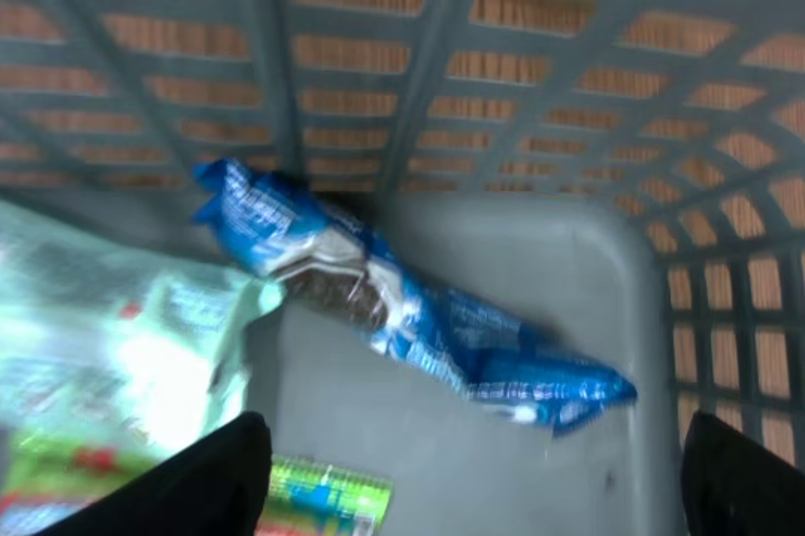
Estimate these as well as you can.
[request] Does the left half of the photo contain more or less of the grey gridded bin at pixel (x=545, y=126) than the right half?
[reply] Less.
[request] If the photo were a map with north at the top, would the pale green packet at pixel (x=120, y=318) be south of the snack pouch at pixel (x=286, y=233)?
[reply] Yes.
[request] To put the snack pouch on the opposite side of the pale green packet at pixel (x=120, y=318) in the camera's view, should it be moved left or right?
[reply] Left.
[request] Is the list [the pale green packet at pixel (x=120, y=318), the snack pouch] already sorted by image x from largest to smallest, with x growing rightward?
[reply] No.
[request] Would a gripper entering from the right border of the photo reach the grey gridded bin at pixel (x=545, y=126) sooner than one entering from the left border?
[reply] Yes.
